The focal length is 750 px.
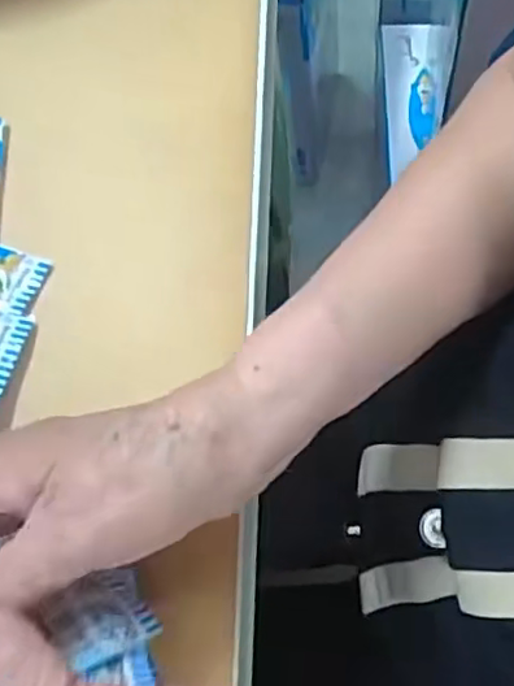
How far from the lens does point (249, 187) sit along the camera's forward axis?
0.403 metres

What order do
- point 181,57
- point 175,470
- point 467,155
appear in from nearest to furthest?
point 175,470 → point 467,155 → point 181,57

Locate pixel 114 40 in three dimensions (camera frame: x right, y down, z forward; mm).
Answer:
(-83, -182, 458)

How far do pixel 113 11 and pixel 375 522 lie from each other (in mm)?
342

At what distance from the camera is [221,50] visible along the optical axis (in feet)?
1.409

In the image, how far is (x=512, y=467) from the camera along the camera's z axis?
1.033 ft

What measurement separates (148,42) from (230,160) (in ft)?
0.354

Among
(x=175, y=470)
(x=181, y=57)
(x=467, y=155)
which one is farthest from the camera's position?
(x=181, y=57)

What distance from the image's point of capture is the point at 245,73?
41.9 centimetres

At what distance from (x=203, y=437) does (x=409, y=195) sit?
14.7 centimetres

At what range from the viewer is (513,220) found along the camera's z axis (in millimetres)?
325

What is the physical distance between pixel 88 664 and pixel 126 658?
13mm

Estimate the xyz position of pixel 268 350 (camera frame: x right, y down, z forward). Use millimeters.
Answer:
(5, 2, 290)

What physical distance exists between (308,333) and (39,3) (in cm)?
31.3

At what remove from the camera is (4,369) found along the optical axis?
37.2 centimetres

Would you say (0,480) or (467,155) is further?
(467,155)

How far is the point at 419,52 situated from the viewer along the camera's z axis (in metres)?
0.930

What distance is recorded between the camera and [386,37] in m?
0.949

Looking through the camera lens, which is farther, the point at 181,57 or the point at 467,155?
the point at 181,57

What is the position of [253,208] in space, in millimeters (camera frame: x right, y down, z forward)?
(0, -73, 404)

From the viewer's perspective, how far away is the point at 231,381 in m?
0.280

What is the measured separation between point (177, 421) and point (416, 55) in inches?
31.77
